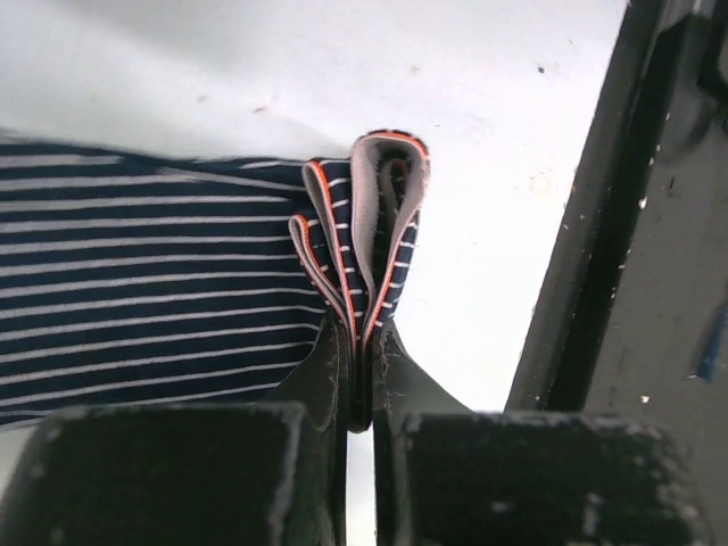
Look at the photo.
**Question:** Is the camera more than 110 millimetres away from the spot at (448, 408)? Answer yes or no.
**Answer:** No

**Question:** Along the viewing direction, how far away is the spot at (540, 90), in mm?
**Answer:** 195 millimetres

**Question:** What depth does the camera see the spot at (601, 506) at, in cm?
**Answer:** 3.0 centimetres

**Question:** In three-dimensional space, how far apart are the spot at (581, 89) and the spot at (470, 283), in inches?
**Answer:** 4.1 inches

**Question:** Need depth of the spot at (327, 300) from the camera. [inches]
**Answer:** 5.3 inches

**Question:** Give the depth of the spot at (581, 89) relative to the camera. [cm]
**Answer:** 20.0 centimetres

